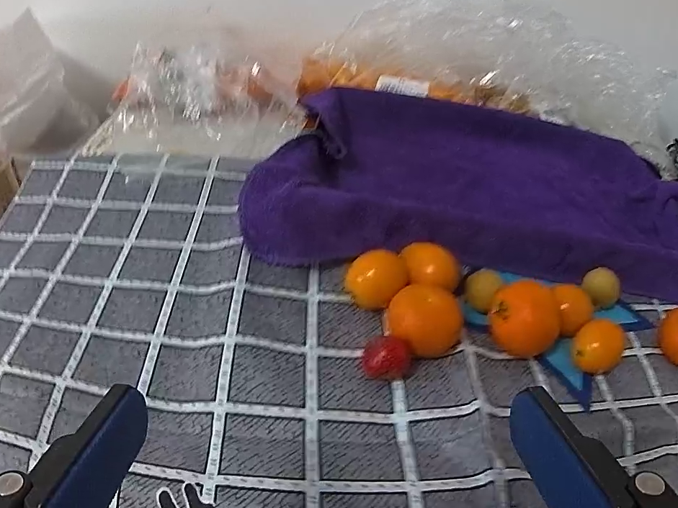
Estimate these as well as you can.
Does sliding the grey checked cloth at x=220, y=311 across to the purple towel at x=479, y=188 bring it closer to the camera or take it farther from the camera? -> farther
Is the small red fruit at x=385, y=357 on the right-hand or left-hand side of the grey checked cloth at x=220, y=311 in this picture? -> right
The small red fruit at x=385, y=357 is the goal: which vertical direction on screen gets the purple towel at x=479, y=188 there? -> down
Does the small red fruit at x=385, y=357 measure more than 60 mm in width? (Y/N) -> N
